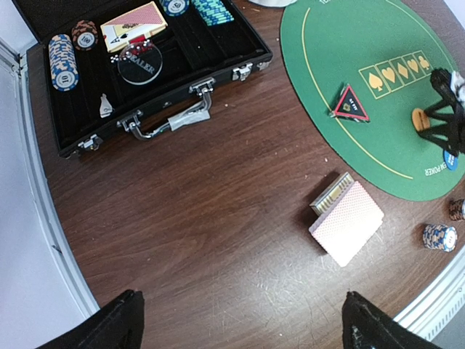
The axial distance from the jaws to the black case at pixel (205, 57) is 27.4 cm.
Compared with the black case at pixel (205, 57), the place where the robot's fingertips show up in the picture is lower.
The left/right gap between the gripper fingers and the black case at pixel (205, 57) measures 4.8 cm to the left.
